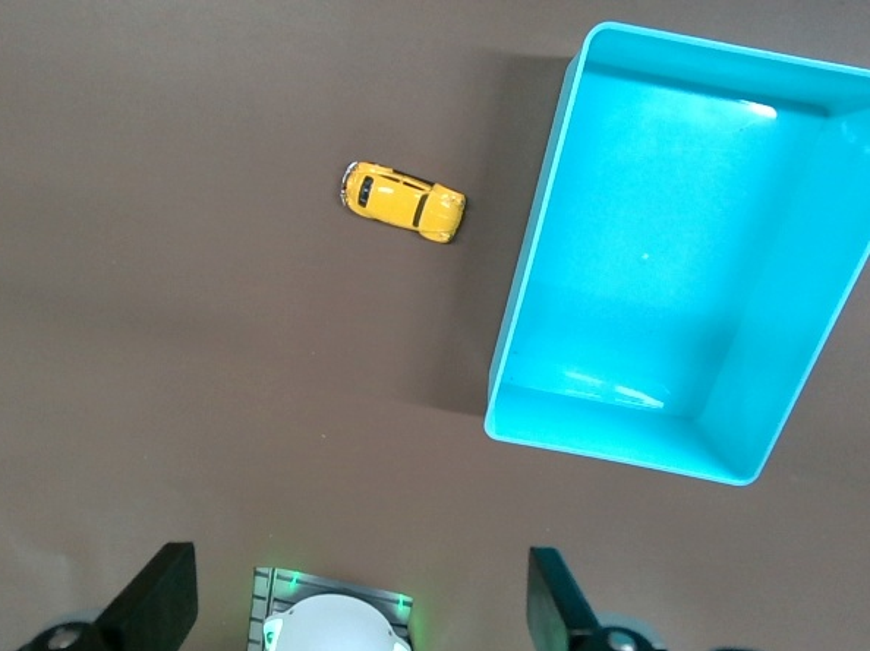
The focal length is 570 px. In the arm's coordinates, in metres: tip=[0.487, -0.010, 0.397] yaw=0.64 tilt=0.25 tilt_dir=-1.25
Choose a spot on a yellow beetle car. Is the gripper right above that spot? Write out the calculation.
Yellow beetle car: at (383, 193)
Spot straight below the gripper: (422, 269)
Gap right in the picture: about -0.033 m
Gap up in the picture: about 0.072 m
Picture right, in the arm's axes = (cos(yaw), sin(yaw)) = (cos(0.64), sin(0.64)) = (0.802, 0.597)
Picture up, in the arm's axes = (-sin(yaw), cos(yaw)) = (-0.597, 0.802)
Move = gap right * picture right + gap up * picture up = -0.033 * (0.802, 0.597) + 0.072 * (-0.597, 0.802) = (-0.069, 0.038) m
Goal = tip + move = (0.487, -0.010) + (-0.069, 0.038) = (0.418, 0.028) m
Distance to move = sqrt((-0.069)^2 + 0.038^2) = 0.079 m
Lined up (within 0.02 m)? 0.079 >= 0.02, so no
